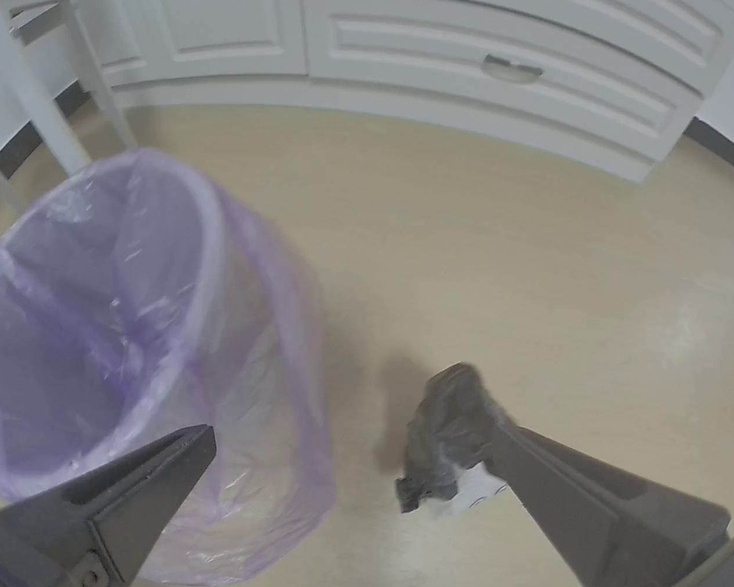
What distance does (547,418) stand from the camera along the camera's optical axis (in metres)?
0.33

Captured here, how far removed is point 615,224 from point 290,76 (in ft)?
2.44

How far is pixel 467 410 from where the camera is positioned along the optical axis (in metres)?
0.19

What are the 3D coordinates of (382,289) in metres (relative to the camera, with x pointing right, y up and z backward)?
(0.021, 0.005, -0.403)

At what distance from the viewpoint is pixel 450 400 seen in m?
0.19

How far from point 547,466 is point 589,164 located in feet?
2.46

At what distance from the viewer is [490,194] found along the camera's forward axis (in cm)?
49.9

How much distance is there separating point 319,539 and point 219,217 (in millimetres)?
318

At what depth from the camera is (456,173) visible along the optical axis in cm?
52.2

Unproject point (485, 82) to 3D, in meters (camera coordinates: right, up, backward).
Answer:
(0.230, 0.395, -0.478)

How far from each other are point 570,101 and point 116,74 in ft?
3.68

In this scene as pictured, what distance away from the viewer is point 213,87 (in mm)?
600

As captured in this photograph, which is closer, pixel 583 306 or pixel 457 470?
pixel 457 470

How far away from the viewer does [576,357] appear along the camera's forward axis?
0.36 m

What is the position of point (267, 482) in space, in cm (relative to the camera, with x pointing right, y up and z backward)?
(-10.5, -20.5, -28.6)

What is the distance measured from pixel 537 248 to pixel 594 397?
236 millimetres

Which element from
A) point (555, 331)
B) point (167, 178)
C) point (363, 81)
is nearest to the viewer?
point (167, 178)

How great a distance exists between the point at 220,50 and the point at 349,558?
2.960 ft

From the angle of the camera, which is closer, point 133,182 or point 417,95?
point 133,182

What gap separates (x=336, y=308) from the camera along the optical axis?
1.273 feet

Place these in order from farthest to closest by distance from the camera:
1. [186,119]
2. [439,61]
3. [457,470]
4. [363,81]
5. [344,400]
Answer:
[186,119], [363,81], [439,61], [344,400], [457,470]

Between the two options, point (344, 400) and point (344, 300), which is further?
point (344, 300)

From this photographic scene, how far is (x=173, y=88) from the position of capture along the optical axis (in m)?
0.60
